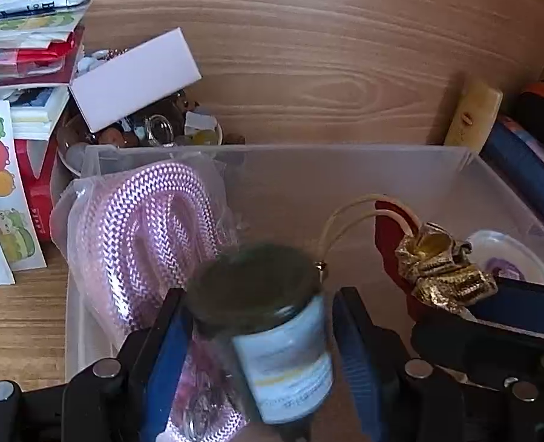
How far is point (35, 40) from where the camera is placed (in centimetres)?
12.2

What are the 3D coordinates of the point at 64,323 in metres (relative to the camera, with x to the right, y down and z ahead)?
(-0.115, 0.058, 0.179)

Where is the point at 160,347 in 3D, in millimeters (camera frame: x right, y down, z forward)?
(-28, 32, 87)

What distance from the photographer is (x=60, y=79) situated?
5.86 inches

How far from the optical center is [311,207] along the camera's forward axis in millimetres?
240

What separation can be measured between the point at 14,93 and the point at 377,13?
278mm

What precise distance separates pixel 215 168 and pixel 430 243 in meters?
0.114

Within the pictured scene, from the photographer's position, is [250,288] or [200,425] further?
[200,425]

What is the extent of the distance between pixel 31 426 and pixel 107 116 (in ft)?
0.569

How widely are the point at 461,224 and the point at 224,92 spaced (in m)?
0.214

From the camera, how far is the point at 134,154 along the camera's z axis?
0.172 m

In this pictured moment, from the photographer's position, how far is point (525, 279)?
0.168 meters

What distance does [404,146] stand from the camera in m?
0.229

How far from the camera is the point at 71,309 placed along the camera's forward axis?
10.4cm

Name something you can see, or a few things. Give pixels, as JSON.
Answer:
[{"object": "clear plastic storage bin", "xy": [458, 169]}]

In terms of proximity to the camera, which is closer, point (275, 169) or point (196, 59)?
point (275, 169)

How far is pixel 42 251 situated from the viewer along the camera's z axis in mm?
208

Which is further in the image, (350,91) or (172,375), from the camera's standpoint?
(350,91)
